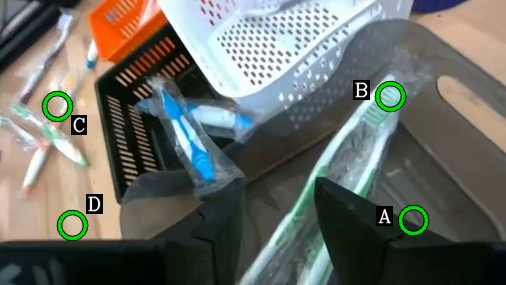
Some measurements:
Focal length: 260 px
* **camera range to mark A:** 162 millimetres.
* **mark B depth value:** 144 millimetres.
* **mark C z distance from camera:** 387 millimetres.
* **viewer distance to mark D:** 281 millimetres.
